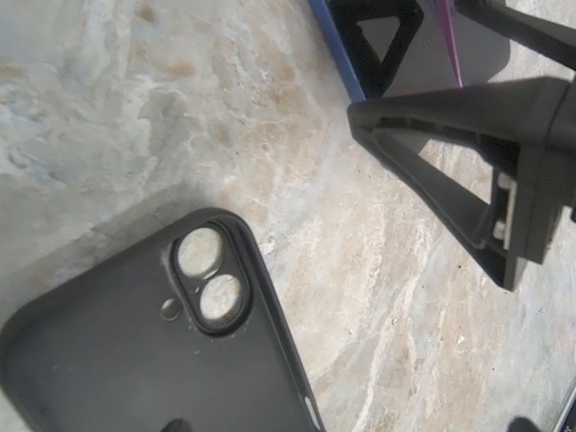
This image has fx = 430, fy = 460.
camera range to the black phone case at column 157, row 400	15 centimetres
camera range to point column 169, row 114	14 centimetres
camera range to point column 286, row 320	17 centimetres
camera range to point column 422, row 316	24 centimetres
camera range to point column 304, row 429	19 centimetres
